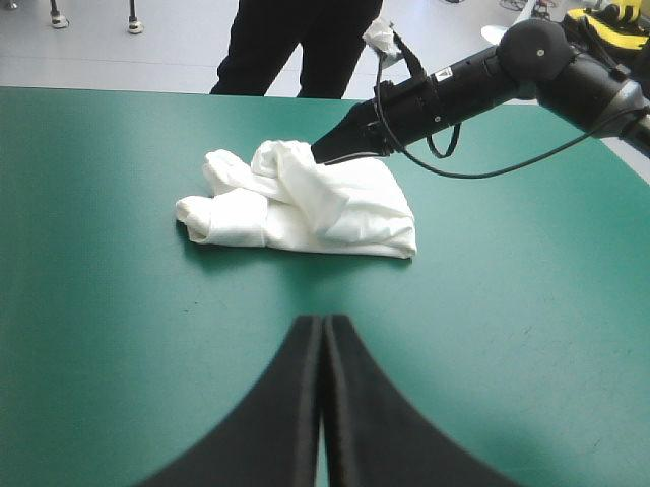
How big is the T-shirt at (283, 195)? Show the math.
Real span ≈ 24.8 cm
Edges: (211, 190), (408, 205)
Apparent span = √((408 - 211)² + (205 - 190)²) = 198 px
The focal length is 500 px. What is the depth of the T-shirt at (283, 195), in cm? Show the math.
Depth = focal length × real span / apparent span = 500 × 24.8 / 198 = 62.6 cm
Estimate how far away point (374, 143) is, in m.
0.506
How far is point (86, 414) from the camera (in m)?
0.423
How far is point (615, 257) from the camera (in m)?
0.715
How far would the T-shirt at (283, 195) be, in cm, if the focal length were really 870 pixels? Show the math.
Depth = focal length × real span / apparent span = 870 × 24.8 / 198 = 109.0 cm
